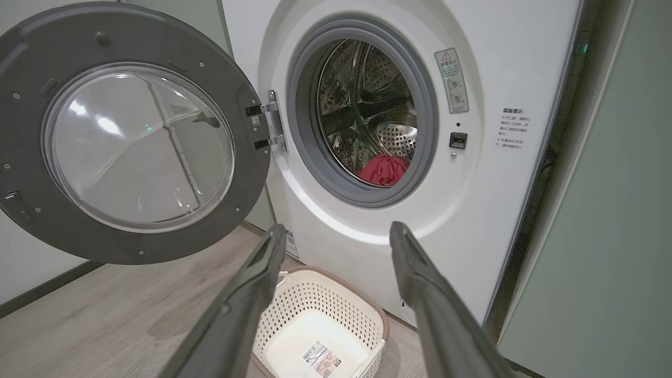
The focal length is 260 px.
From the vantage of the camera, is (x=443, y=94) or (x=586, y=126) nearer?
(x=586, y=126)

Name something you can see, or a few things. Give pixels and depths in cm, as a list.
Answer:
- metal hinge (275,123): 57.1 cm

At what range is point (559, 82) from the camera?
0.250 metres

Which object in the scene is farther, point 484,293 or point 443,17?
point 484,293

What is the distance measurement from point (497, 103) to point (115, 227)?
61.7cm

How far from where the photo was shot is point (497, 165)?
32.1 cm

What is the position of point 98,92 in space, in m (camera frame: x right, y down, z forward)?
(-0.350, -0.144, 0.369)

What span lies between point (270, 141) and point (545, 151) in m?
0.488

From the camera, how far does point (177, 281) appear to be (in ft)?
2.859

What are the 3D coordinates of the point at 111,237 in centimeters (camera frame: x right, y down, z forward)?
(-39.7, 8.7, 44.6)

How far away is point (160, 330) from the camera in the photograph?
27.69 inches

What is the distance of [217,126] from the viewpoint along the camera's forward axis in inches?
19.18

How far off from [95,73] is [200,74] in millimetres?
144

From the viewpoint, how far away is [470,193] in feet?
1.190

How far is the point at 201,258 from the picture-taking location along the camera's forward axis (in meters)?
0.960

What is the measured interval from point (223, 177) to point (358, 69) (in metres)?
0.448

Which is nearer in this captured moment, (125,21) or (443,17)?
(443,17)

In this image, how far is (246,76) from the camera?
0.551 metres
